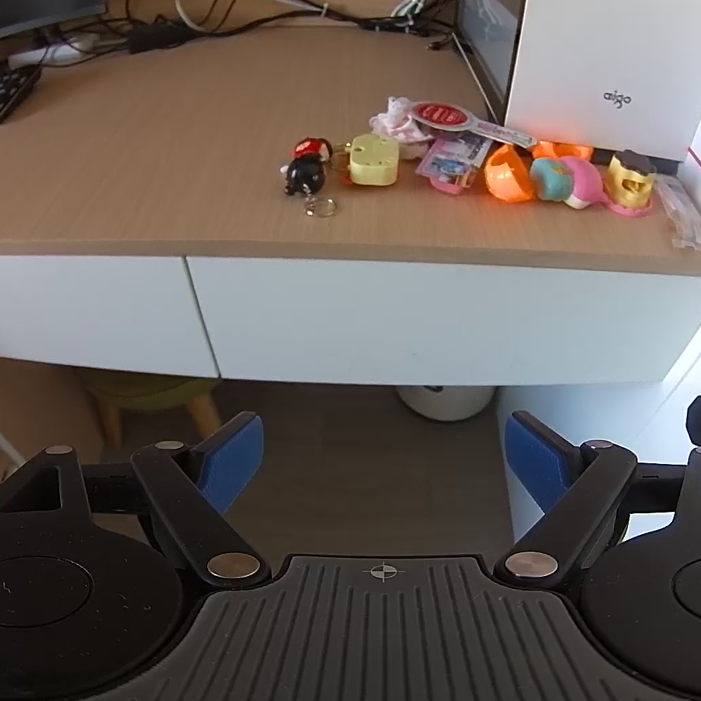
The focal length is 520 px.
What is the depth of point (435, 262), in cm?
37.6
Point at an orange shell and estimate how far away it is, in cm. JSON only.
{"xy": [506, 175], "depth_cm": 38.6}
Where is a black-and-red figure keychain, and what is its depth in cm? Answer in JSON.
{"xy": [306, 172], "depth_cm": 38.8}
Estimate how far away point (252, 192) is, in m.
0.406
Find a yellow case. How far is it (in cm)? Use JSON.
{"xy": [375, 160], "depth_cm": 39.7}
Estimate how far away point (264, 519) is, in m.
0.969
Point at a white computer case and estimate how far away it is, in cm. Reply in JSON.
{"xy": [617, 20], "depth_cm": 36.2}
